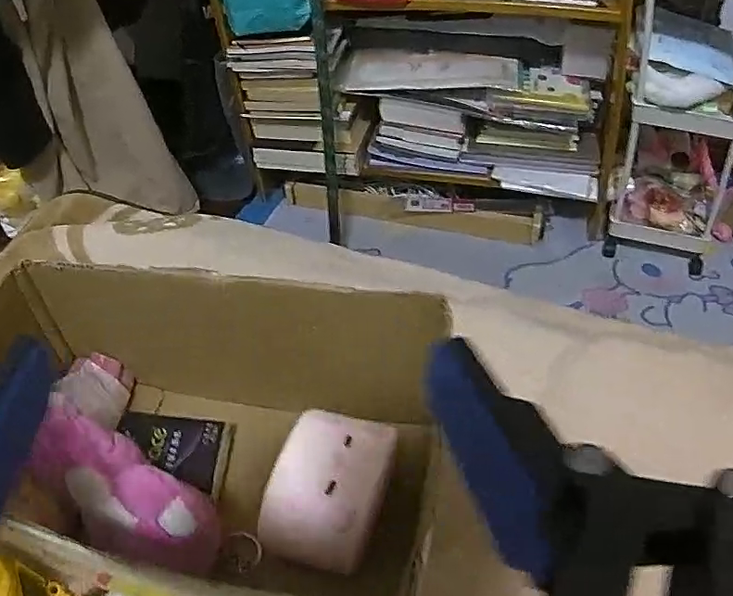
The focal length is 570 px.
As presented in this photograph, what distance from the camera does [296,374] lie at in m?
0.314

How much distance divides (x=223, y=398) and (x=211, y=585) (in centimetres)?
18.8

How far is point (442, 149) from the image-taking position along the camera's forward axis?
97.7 cm

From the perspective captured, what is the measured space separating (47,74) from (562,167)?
94.2 cm

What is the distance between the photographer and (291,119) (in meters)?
0.974

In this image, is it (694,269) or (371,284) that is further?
(694,269)

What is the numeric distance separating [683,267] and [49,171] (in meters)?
1.215

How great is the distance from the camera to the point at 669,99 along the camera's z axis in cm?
73.7

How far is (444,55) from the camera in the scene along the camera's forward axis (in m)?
0.897

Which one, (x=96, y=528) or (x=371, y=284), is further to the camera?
(x=371, y=284)

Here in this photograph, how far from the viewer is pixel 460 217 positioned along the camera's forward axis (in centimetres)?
103.6

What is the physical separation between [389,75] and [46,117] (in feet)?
2.082

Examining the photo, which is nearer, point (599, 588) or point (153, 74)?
point (599, 588)

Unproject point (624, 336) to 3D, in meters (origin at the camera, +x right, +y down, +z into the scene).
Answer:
(0.186, 0.034, 0.382)

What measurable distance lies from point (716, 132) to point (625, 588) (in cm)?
90.6

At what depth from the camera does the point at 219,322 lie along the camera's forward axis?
29.3 centimetres

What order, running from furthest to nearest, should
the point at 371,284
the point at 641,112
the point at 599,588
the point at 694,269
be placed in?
the point at 694,269 > the point at 641,112 > the point at 371,284 > the point at 599,588

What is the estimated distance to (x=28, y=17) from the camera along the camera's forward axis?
0.745 meters

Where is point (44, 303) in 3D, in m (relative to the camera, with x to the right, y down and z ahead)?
(-0.193, 0.009, 0.309)

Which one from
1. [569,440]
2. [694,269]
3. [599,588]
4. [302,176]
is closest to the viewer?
[599,588]

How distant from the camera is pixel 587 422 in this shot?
32.9 cm

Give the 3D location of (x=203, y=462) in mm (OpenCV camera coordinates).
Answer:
(-84, 92, 295)

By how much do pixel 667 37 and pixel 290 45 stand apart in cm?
62.2
